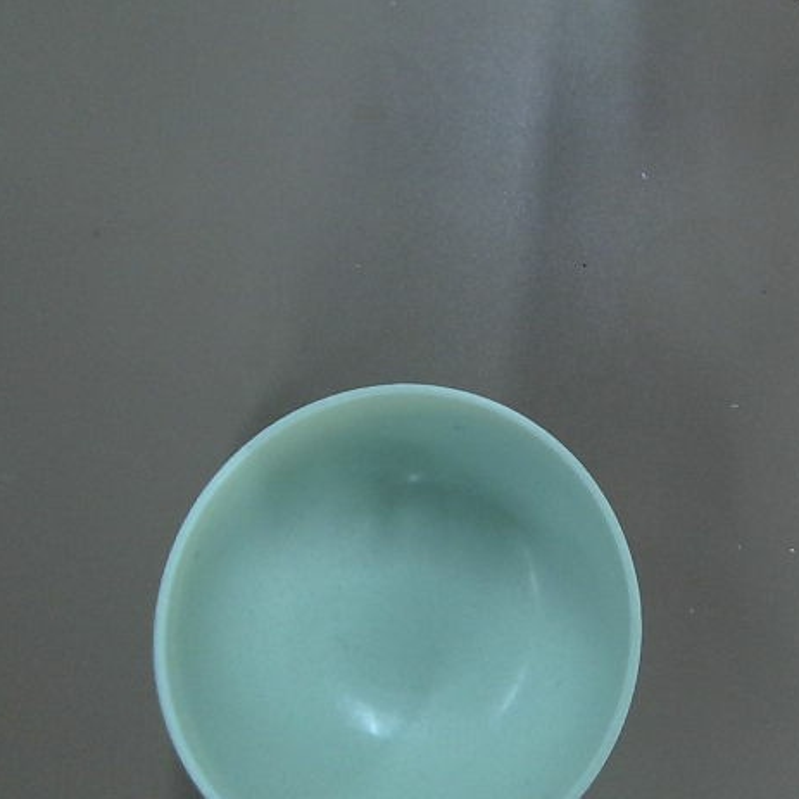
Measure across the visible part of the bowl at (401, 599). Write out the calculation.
True size ~ 13.3 cm
Edge pixels: (159, 591), (637, 591)
Size in pixels = 637 - 159 = 478 px
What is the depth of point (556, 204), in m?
0.309
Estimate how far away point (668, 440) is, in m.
0.293
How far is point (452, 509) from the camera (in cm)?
27.8
